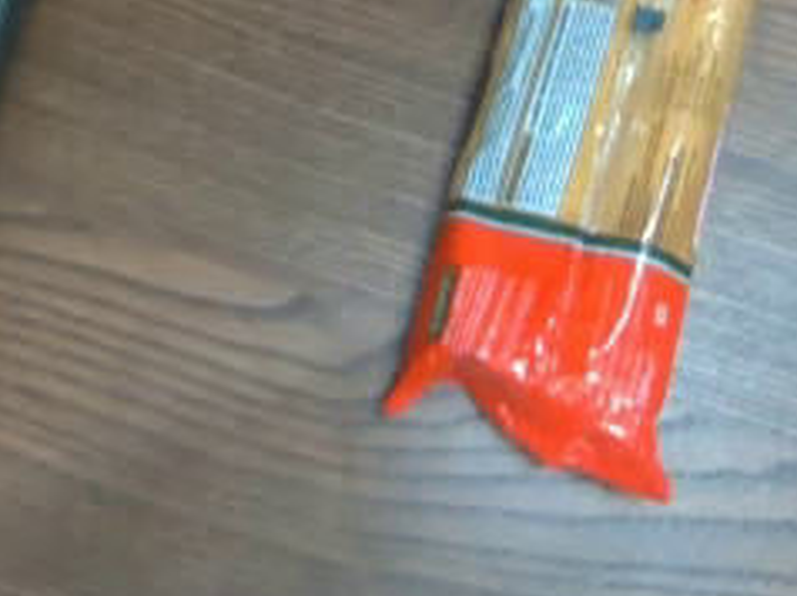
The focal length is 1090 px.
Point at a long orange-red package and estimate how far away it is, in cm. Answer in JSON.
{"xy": [547, 326], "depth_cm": 32.5}
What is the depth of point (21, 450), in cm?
36.1
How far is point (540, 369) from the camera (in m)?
0.323
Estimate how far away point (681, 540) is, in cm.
34.0
